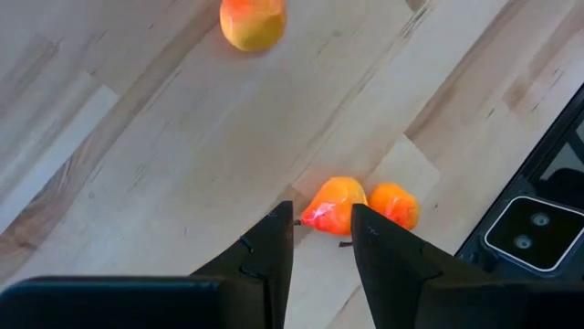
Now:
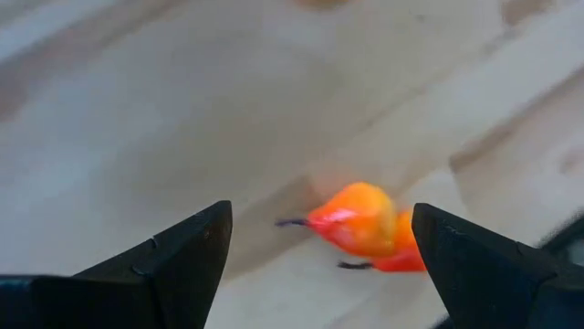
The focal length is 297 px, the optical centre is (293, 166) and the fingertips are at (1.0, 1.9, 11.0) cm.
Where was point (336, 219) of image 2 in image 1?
[321, 213]
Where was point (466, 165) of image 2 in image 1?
[422, 130]
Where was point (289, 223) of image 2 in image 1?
[294, 225]
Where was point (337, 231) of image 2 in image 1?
[324, 222]
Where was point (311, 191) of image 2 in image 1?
[299, 194]
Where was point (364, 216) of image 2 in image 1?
[340, 204]
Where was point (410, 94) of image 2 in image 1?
[351, 93]
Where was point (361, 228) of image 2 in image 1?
[341, 214]
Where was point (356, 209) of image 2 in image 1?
[333, 201]
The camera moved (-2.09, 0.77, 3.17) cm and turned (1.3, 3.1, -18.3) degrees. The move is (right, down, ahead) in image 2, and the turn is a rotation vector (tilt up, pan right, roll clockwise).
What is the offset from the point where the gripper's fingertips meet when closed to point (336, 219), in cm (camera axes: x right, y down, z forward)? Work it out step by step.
Same point in image 1: (321, 213)
Lens distortion: small
Corrected for the turn = (321, 213) rotated by (-1.3, -3.1, 18.3) degrees = (288, 224)
Disparity in x = 288 − 336 = -48 px
Pixels from centre = 288 − 293 = -5 px
Depth = (focal length × move right − pixels from centre × move ahead) ÷ disparity = (297 × (-2.09) − (-5) × 3.17) ÷ (-48) = (-620.73 − (-15.85)) ÷ (-48) = -604.88 ÷ (-48) = 12.6 cm
Right of the camera = (x − centre x) × depth ÷ focal length = (336 − 293) × 12.6 ÷ 297 = 1.8 cm
Down from the camera = (y − centre y) × depth ÷ focal length = (219 − 166) × 12.6 ÷ 297 = 2.2 cm
Offset = (right, down, depth) − fingertips = (1.8, 2.2, 12.6) − (1.0, 1.9, 11.0) = (0.8, 0.3, 1.6) cm
Between the fingers? maybe
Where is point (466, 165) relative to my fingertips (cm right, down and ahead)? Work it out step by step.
Same point in image 1: (422, 130)
Lens distortion: small
Corrected for the turn = (422, 130) rotated by (-1.3, -3.1, 18.3) degrees = (407, 176)
Disparity in x = 407 − 466 = -59 px
Pixels from centre = 407 − 293 = 114 px
Depth = (focal length × move right − pixels from centre × move ahead) ÷ disparity = (297 × (-2.09) − 114 × 3.17) ÷ (-59) = (-620.73 − 361.38) ÷ (-59) = -982.11 ÷ (-59) = 16.6 cm
Right of the camera = (x − centre x) × depth ÷ focal length = (466 − 293) × 16.6 ÷ 297 = 9.7 cm
Down from the camera = (y − centre y) × depth ÷ focal length = (165 − 166) × 16.6 ÷ 297 = -0.1 cm
Offset = (right, down, depth) − fingertips = (9.7, -0.1, 16.6) − (1.0, 1.9, 11.0) = (8.7, -2.0, 5.6) cm
Between the fingers? no
